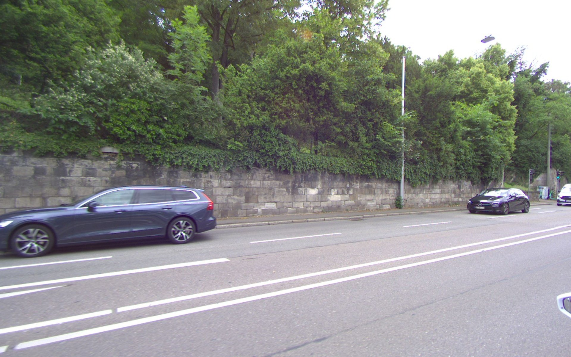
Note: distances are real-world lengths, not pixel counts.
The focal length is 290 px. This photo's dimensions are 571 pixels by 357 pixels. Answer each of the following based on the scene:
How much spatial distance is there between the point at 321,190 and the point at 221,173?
17.1 ft

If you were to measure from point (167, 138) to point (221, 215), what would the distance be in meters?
4.34

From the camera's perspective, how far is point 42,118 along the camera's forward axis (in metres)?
9.04

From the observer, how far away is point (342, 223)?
10807 mm

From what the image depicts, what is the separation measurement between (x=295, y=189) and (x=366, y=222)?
152 inches

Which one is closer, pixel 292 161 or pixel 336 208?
pixel 292 161

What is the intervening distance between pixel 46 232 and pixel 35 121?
4.89 metres

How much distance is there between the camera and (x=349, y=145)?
15376mm

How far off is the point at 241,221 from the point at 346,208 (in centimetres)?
672

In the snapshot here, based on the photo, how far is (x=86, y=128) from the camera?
9.75 m

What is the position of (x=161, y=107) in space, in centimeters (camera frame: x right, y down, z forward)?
(-439, -244, 1021)

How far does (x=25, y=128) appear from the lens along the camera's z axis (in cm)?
887

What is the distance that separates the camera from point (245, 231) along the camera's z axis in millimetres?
8902

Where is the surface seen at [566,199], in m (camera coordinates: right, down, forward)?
(22.82, 1.45, 23.98)

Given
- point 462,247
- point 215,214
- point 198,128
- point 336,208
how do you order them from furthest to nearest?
1. point 336,208
2. point 198,128
3. point 215,214
4. point 462,247

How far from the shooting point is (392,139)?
1676cm

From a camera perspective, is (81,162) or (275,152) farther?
(275,152)

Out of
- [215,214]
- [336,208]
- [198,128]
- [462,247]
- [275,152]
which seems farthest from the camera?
[336,208]

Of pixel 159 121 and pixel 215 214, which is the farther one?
pixel 159 121

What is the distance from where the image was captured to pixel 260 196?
41.9 feet

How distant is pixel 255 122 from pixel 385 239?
7032 mm

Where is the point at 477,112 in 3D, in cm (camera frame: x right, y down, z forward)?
(1492, -511, 2299)

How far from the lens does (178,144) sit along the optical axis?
36.1 ft
